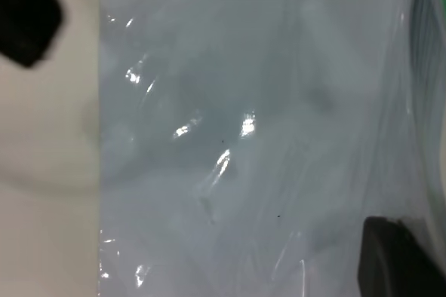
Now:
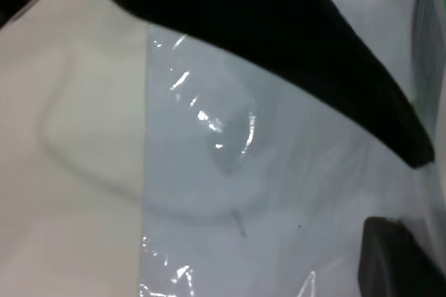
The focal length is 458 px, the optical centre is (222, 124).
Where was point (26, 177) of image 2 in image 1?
out of view
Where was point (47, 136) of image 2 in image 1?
out of view
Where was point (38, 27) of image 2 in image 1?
out of view
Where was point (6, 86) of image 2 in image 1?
out of view
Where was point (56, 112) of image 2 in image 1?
out of view
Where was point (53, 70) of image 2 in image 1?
out of view
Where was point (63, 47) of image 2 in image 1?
out of view
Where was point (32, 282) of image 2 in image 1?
out of view
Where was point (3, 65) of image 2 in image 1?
out of view
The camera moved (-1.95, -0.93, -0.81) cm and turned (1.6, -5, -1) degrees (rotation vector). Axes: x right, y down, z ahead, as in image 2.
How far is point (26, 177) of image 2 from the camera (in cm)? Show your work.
Match in image 1: out of view, so can't triangulate
Depth ≈ 28.9 cm
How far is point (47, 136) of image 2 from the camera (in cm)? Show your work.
Match in image 1: out of view, so can't triangulate
Depth ≈ 29.3 cm
